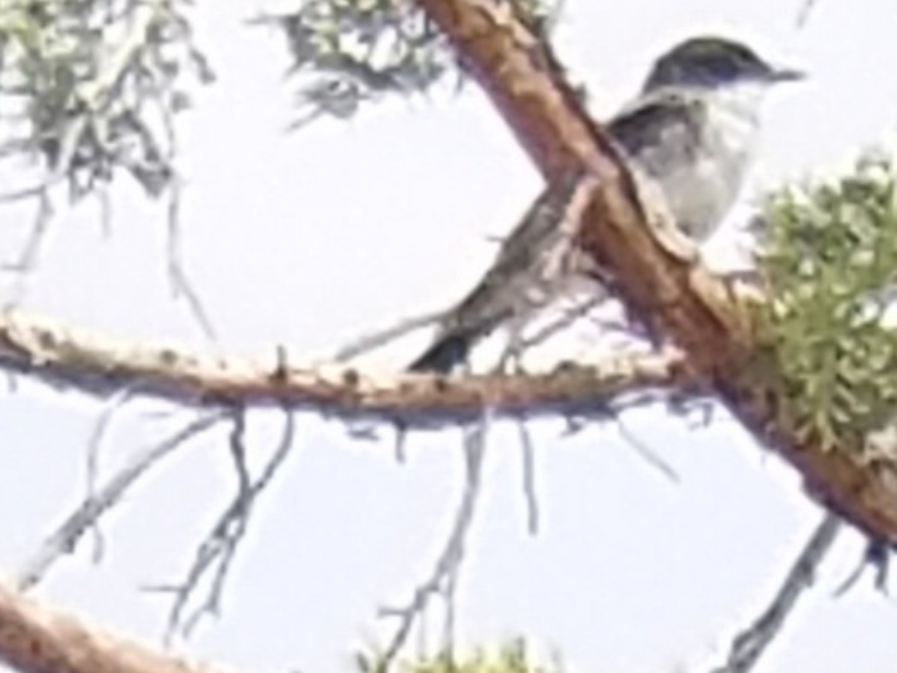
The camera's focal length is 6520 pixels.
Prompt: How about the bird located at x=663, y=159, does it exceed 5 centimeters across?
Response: yep

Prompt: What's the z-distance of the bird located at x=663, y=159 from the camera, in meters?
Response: 2.770 meters

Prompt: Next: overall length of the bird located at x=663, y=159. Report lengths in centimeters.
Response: 19.9 centimeters

